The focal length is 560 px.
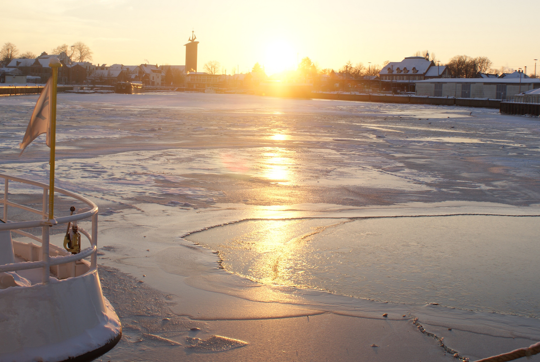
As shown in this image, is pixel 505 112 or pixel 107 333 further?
pixel 505 112

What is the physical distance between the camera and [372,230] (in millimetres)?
9633

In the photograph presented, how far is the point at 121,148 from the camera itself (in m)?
19.9

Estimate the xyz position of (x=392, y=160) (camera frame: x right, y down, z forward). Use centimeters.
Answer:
(422, -72, 1922)

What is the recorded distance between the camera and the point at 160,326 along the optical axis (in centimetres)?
557

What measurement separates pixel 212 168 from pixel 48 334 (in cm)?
1239

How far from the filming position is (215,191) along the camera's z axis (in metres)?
12.6

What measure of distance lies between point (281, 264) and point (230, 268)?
73 cm

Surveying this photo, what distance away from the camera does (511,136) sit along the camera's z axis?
31.2m

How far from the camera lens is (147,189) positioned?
12402mm

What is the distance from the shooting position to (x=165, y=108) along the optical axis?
55291 millimetres

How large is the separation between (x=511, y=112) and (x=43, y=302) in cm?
6738

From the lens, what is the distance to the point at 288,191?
1297cm

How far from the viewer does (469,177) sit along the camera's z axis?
51.7 ft

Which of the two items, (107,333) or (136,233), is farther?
(136,233)

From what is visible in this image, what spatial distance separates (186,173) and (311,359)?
1046 cm

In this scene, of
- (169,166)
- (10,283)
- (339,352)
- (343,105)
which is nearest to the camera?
(10,283)

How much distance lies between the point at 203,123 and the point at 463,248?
2797 cm

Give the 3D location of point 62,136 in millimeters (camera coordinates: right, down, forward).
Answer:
(-8982, -1902, 23845)

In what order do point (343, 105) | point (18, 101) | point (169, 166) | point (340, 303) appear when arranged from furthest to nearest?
point (343, 105), point (18, 101), point (169, 166), point (340, 303)

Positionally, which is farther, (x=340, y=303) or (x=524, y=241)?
(x=524, y=241)

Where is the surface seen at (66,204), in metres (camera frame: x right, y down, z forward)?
(-3.92, 0.46, 10.68)

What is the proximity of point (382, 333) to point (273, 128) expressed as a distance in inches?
1097
